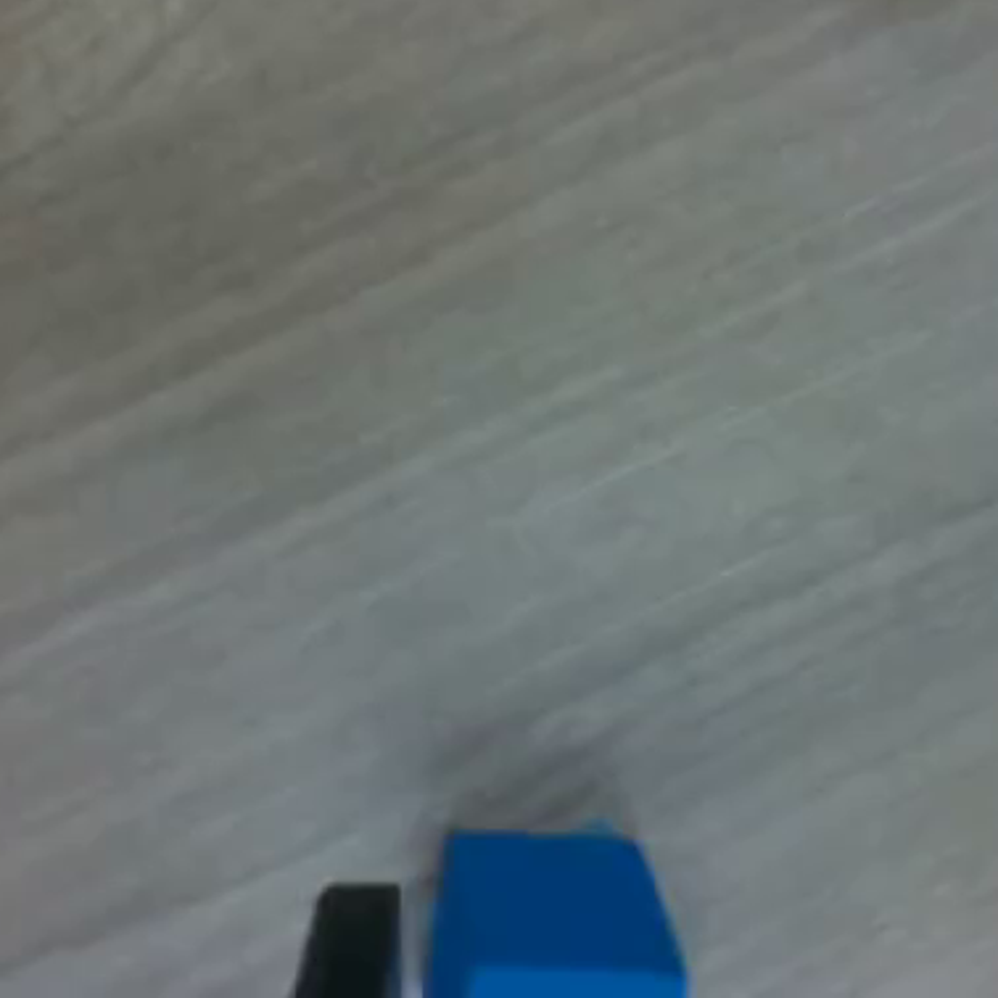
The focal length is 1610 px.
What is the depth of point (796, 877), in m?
0.21
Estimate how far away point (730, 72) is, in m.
0.18
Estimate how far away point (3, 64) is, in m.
0.17
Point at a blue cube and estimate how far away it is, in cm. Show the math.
Position in the image: (542, 917)
Endpoints: (434, 914), (666, 914)
Apparent size = 666 - 434 = 232 px
True size ≈ 2.8 cm
Distance = focal length × true size / apparent size = 1610 × 2.8 / 232 = 19.4 cm
